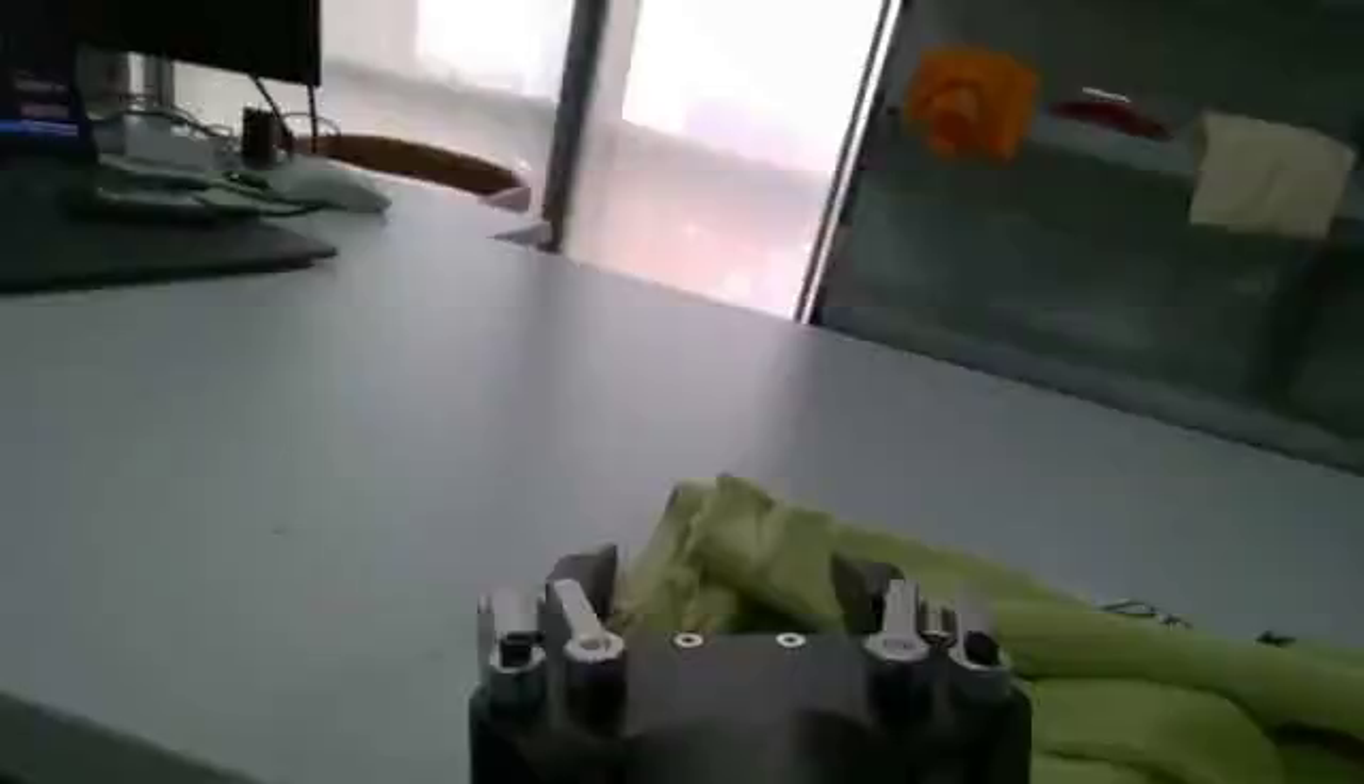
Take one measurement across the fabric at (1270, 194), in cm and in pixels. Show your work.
True size ≈ 15.5 cm
Edge pixels: (1264, 233), (1282, 123)
Size in pixels = √((1282 − 1264)² + (233 − 123)²) = 111 px
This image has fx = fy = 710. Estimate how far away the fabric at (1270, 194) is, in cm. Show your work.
Depth = focal length × true size ÷ size in pixels = 710 × 15.5 ÷ 111 = 99.1 cm
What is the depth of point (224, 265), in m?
0.408
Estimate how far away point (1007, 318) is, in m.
1.439
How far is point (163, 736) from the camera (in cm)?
14.2
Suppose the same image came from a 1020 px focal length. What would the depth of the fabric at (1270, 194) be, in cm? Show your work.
Depth = focal length × true size ÷ size in pixels = 1020 × 15.5 ÷ 111 = 142.4 cm
